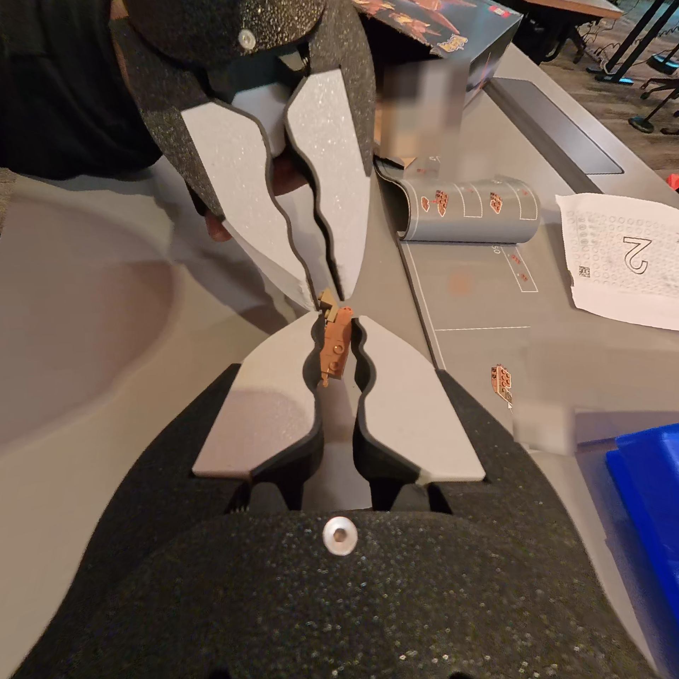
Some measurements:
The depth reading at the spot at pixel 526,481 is 6cm.
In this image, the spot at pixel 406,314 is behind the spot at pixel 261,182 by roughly 11cm.
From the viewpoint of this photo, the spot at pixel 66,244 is 20cm away.
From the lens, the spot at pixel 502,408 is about 20cm away.
